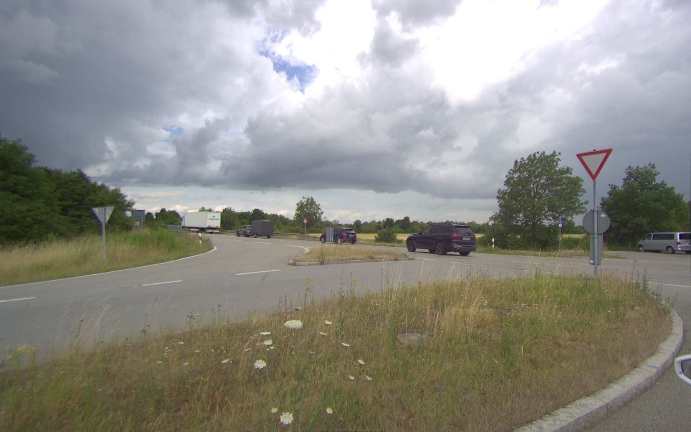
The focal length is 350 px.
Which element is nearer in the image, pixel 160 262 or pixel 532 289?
pixel 532 289

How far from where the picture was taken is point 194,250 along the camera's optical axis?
750 inches

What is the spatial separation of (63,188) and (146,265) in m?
26.7

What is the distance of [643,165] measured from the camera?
1568 inches

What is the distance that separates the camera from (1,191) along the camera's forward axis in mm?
21897

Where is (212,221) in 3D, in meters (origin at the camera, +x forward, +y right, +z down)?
(64.02, -24.48, 0.45)

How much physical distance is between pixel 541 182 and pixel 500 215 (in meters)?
4.22

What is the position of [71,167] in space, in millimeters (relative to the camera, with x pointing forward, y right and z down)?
(30342, -23675, -4212)

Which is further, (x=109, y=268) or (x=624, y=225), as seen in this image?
(x=624, y=225)

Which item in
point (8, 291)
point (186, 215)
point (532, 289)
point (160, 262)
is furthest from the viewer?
point (186, 215)

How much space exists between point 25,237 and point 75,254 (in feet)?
34.1

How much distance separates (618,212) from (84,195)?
5318cm

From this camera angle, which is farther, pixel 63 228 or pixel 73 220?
pixel 73 220

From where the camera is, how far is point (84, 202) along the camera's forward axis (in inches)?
1202

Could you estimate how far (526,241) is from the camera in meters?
31.6

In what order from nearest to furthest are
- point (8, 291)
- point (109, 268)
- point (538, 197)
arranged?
point (8, 291) → point (109, 268) → point (538, 197)

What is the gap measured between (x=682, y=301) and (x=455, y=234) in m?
12.7

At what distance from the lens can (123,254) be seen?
1606 cm

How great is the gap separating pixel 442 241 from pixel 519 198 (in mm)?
14215

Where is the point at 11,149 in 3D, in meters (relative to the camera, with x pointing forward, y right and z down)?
(23.14, -21.99, -4.31)

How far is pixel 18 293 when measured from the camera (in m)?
7.56

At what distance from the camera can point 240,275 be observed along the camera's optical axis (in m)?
10.0

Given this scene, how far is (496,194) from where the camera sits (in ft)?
113
